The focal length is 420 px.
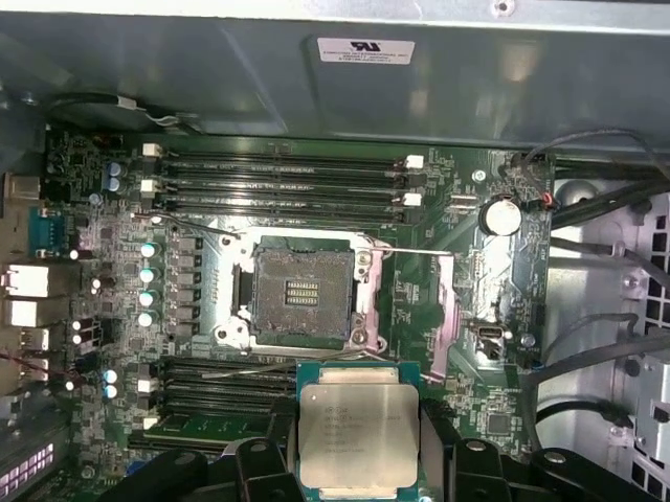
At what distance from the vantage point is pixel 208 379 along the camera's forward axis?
252 millimetres

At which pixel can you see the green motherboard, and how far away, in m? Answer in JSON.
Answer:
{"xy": [491, 418], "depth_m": 0.248}

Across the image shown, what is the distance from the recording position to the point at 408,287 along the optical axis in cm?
24.7

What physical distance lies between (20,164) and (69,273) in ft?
0.22

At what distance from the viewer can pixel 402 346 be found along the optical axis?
0.817 feet

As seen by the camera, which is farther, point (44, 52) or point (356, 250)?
point (356, 250)

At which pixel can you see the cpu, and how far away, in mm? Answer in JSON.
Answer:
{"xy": [356, 431], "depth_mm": 144}

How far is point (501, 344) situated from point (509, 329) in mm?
14

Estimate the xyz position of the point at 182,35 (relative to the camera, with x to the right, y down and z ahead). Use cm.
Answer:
(-4.4, -6.5, 12.0)

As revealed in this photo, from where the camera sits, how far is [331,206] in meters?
0.25

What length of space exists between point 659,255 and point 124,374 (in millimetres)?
330

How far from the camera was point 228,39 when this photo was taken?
0.428 ft

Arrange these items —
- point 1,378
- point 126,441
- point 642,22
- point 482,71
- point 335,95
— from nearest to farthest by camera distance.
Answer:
point 642,22 → point 482,71 → point 335,95 → point 1,378 → point 126,441

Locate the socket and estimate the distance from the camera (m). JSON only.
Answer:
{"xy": [300, 294], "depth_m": 0.247}

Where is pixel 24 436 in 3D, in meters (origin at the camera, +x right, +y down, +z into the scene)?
(-0.177, 0.103, 0.234)

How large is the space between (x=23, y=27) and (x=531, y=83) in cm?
16.2

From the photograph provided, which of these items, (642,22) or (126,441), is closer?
(642,22)

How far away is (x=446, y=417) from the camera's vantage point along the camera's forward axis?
0.13 meters

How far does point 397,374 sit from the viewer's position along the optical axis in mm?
150

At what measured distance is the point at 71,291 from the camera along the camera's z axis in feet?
0.82
